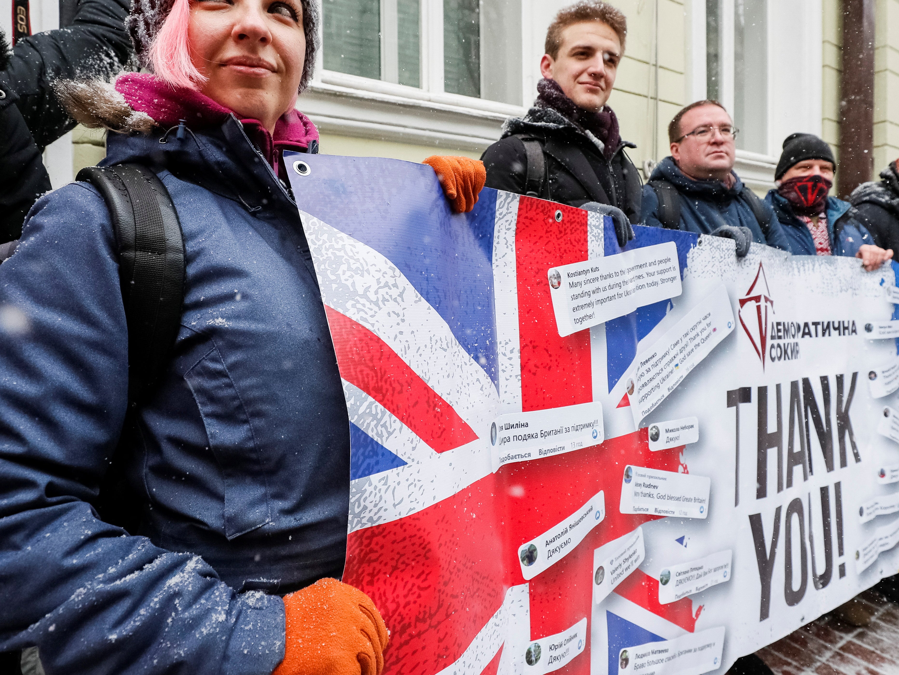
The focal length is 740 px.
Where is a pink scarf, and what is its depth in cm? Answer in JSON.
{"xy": [213, 113], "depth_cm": 86.8}
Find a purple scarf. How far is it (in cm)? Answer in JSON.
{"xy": [582, 116], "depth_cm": 166.8}
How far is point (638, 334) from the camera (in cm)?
128.8
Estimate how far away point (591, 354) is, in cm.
120.0
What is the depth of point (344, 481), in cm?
86.4
